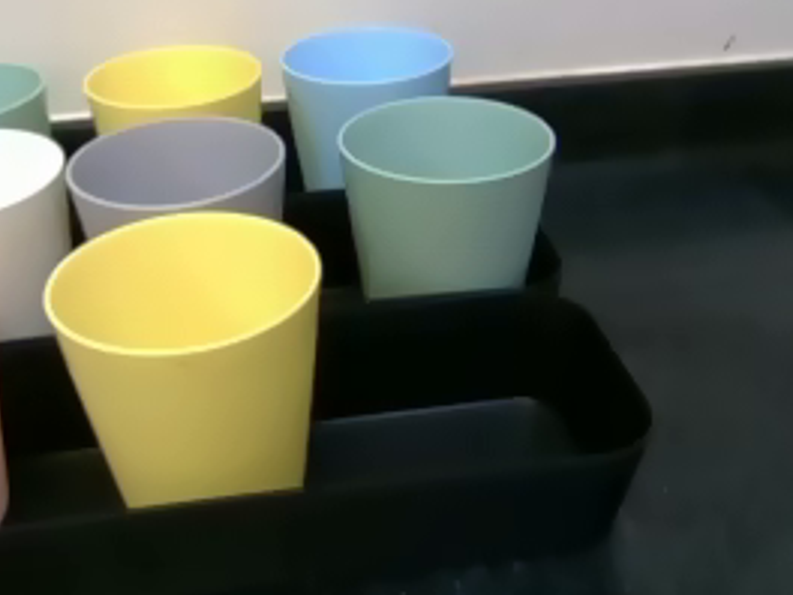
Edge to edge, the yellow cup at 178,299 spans 0.064 meters.
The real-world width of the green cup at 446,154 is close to 0.066 meters.
